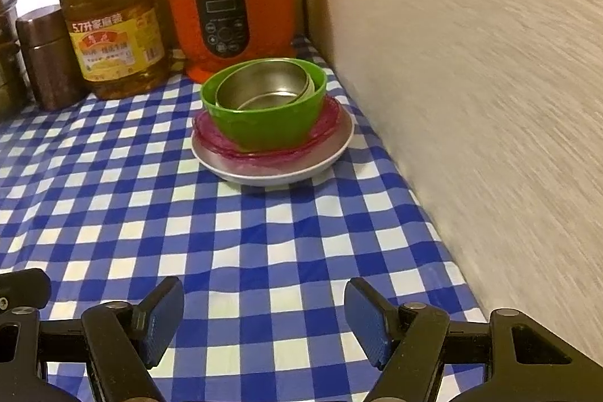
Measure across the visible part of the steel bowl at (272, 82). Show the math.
Real size ≈ 11.3 cm
Edge pixels: (218, 88), (310, 79)
Size in the image = √((310 − 218)² + (88 − 79)²) = 92 px
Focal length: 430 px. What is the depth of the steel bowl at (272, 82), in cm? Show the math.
Distance from the camera = focal length × real size ÷ size in the image = 430 × 11.3 ÷ 92 = 52.8 cm
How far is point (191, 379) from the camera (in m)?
0.31
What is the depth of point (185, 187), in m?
0.51
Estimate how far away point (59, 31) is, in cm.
69.5
